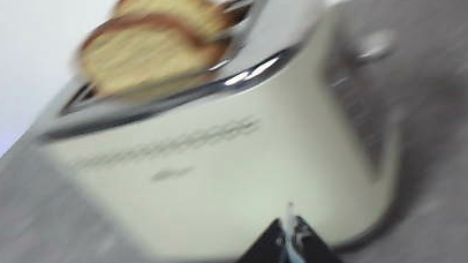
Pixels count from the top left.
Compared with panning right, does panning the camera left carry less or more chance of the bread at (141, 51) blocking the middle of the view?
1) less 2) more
2
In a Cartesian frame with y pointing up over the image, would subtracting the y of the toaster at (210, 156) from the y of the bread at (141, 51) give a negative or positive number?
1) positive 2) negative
1
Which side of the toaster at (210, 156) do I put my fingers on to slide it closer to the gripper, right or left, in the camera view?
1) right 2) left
2
